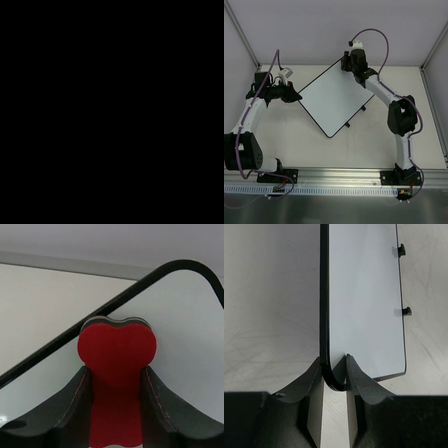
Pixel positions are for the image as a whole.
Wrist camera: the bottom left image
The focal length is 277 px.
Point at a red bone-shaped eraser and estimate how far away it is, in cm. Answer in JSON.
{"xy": [116, 355], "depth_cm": 13.8}
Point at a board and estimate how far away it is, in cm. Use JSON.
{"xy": [188, 351], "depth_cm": 17.3}
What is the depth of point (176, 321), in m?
0.167
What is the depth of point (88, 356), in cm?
13.7
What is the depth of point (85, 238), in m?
0.397
